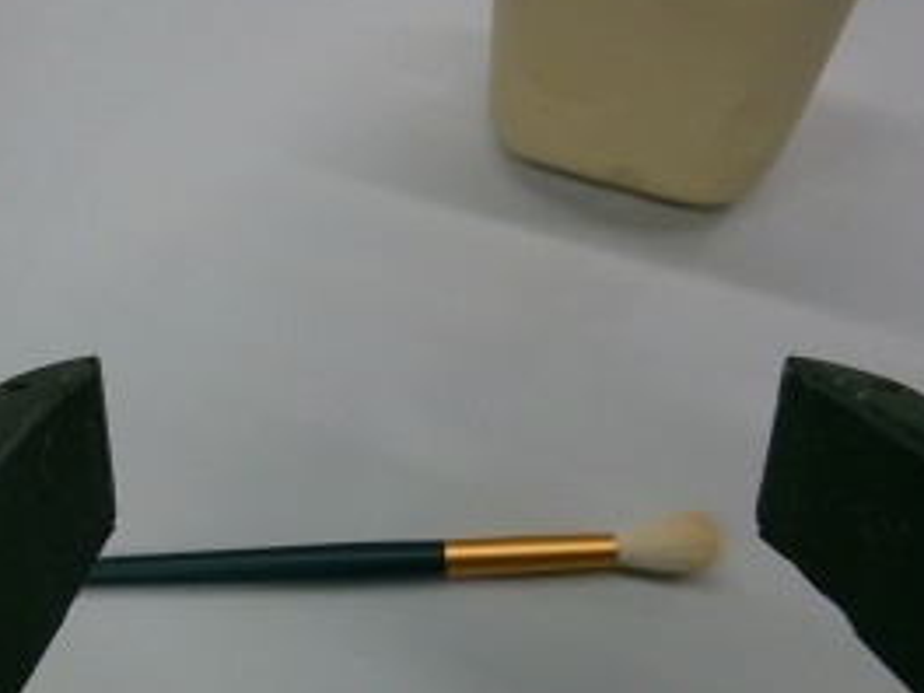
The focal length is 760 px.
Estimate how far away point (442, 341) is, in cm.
19.3
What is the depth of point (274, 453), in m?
0.178
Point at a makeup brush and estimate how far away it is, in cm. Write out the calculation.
Pixel: (670, 547)
Opposite edges: (151, 553), (718, 543)
Apparent span = √((718 − 151)² + (553 − 543)²) = 567 px
Actual span ≈ 11.7 cm
Distance from the camera = focal length × actual span / apparent span = 760 × 11.7 / 567 = 15.7 cm
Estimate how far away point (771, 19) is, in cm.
15.9
